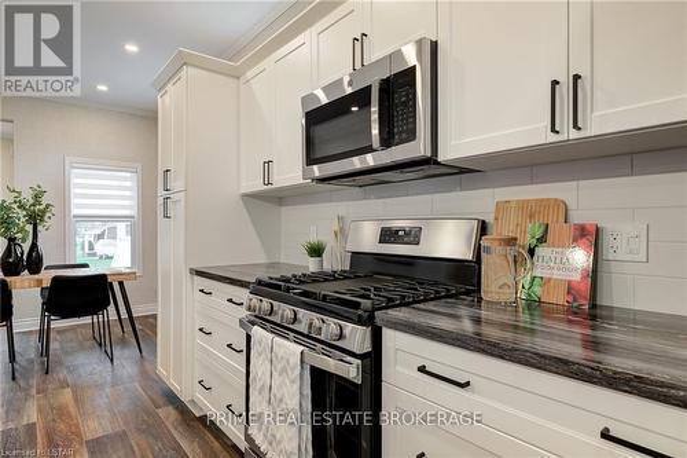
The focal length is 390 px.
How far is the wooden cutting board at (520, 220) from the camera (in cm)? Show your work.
Edge pixels: (492, 223), (567, 220)
True size ~ 27.8 cm
Size in the image = sqrt((567 - 492)**2 + (223 - 220)**2) = 75 px
Distance = focal length * true size / size in the image = 390 * 27.8 / 75 = 144.6 cm
